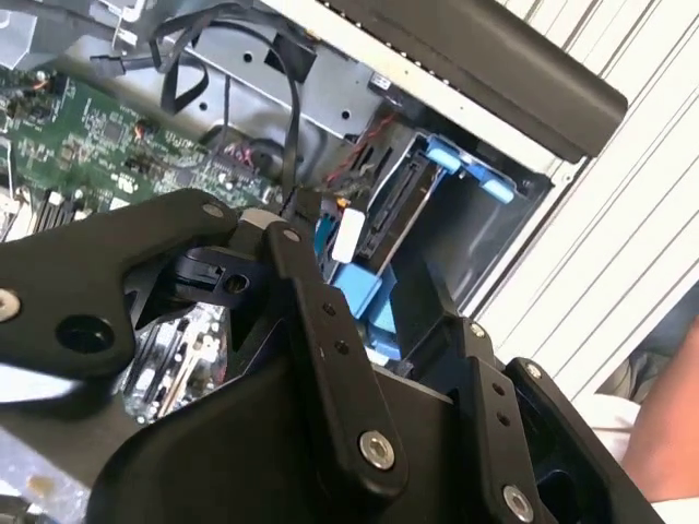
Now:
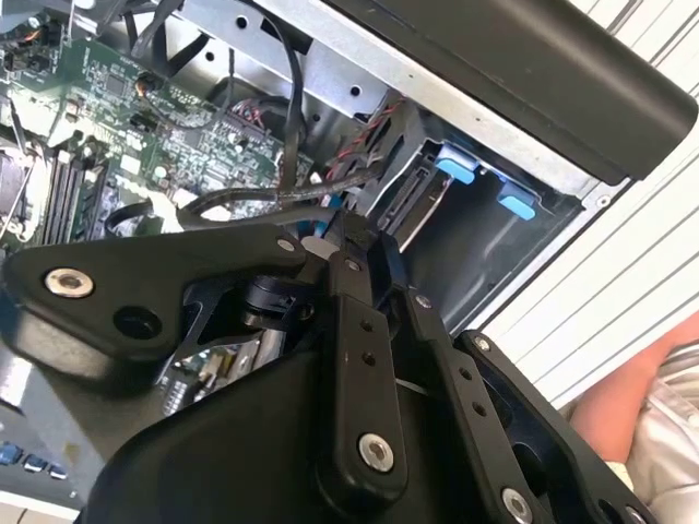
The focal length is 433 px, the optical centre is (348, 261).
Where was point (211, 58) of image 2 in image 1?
[204, 108]
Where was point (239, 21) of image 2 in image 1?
[246, 56]
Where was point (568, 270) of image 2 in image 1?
[536, 296]
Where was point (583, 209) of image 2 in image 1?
[553, 185]
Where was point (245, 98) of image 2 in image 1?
[236, 141]
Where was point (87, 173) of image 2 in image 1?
[78, 213]
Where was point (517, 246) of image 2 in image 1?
[498, 236]
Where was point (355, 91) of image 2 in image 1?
[345, 115]
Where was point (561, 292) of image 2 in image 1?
[532, 318]
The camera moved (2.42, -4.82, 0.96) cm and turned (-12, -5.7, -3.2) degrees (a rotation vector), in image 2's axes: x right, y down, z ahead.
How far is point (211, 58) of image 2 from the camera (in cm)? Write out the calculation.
Same point in image 1: (204, 108)
Lens distortion: small
Without the rotation = (204, 108) rotated by (12, 5.7, 3.2) degrees = (250, -5)
Parallax in y = -5 - 58 = -63 px
Pixels from centre = -5 - 261 = -266 px
Depth = (focal length × move down - pixels from centre × move ahead) / parallax = (433 × (-4.82) - (-266) × 0.96) / (-63) = (-2087.06 - (-255.36)) / (-63) = -1831.7 / (-63) = 29.1 cm
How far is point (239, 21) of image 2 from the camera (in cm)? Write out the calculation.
Same point in image 1: (246, 56)
Lens distortion: small
Without the rotation = (246, 56) rotated by (12, 5.7, 3.2) degrees = (296, -69)
Parallax in y = -69 - 21 = -90 px
Pixels from centre = -69 - 261 = -330 px
Depth = (focal length × move down - pixels from centre × move ahead) / parallax = (433 × (-4.82) - (-330) × 0.96) / (-90) = (-2087.06 - (-316.8)) / (-90) = -1770.26 / (-90) = 19.7 cm
